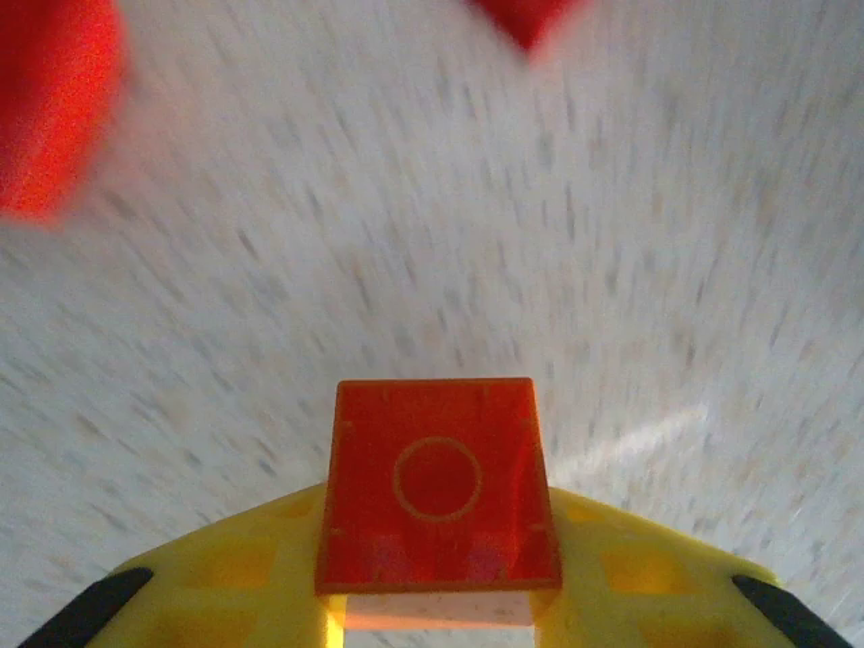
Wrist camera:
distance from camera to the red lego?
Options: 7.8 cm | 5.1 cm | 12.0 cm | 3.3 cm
7.8 cm
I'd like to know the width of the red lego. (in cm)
3.2 cm
